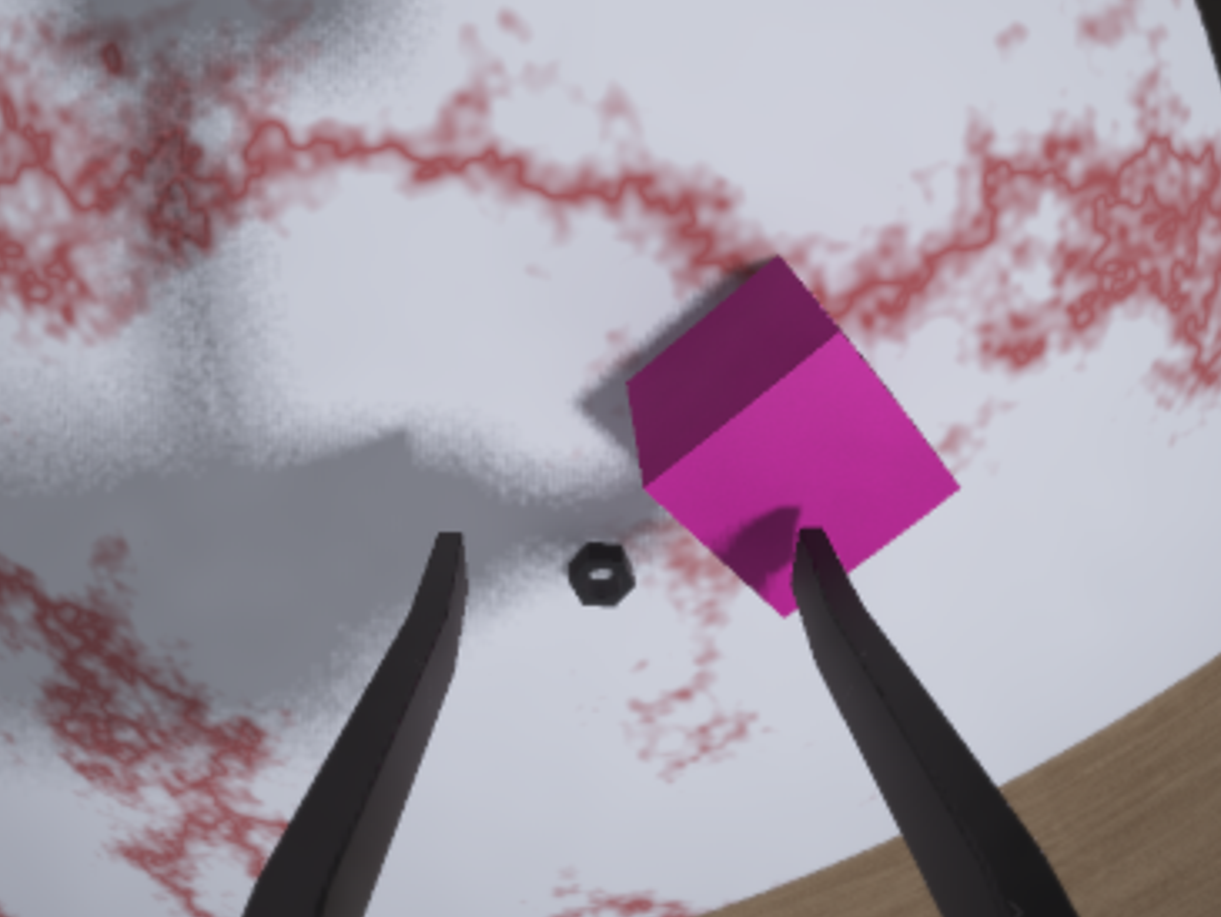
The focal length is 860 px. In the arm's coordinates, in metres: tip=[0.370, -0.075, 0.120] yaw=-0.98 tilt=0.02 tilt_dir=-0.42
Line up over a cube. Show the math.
Cube: pixel (781, 436)
Going straight down, the gripper lands at: (615, 422)
Offset right in the image: about 0.029 m
Offset up in the image: about 0.023 m
Image right, in the arm's axes = (cos(yaw), sin(yaw)) = (cos(-0.98), sin(-0.98)) = (0.557, -0.830)
Image up, in the arm's axes = (-sin(yaw), cos(yaw)) = (0.830, 0.557)
Move = offset right * image right + offset up * image up = 0.029 * (0.557, -0.830) + 0.023 * (0.830, 0.557) = (0.035, -0.011) m
New position = tip + move = (0.370, -0.075) + (0.035, -0.011) = (0.405, -0.086) m
Length of the move = sqrt(0.035^2 + (-0.011)^2) = 0.037 m
Lined up to begin with (within 0.02 m)? 0.037 >= 0.02, so no
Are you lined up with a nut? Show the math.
Nut: pixel (600, 587)
Going straight down, the gripper lands at: (615, 422)
Offset right in the image: about -0.004 m
Offset up in the image: about -0.050 m
Image right, in the arm's axes = (cos(yaw), sin(yaw)) = (cos(-0.98), sin(-0.98)) = (0.557, -0.830)
Image up, in the arm's axes = (-sin(yaw), cos(yaw)) = (0.830, 0.557)
Move = offset right * image right + offset up * image up = -0.004 * (0.557, -0.830) + (-0.050) * (0.830, 0.557) = (-0.044, -0.025) m
New position = tip + move = (0.370, -0.075) + (-0.044, -0.025) = (0.326, -0.100) m
Length of the move = sqrt((-0.044)^2 + (-0.025)^2) = 0.051 m
Lined up (within 0.02 m)? 0.051 >= 0.02, so no
